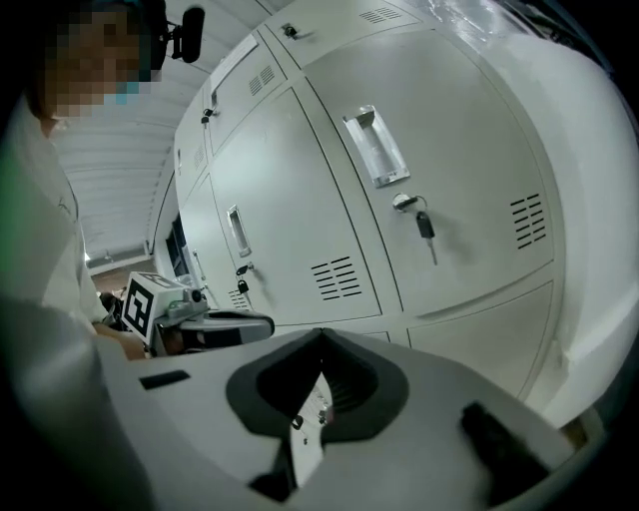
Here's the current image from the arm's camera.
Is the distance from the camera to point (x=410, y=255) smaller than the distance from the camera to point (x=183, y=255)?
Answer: yes
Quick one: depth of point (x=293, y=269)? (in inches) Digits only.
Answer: 10.1
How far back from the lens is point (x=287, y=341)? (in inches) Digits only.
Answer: 3.2
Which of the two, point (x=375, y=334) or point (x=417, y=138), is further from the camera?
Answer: point (x=375, y=334)
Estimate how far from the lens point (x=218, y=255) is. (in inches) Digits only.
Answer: 14.2
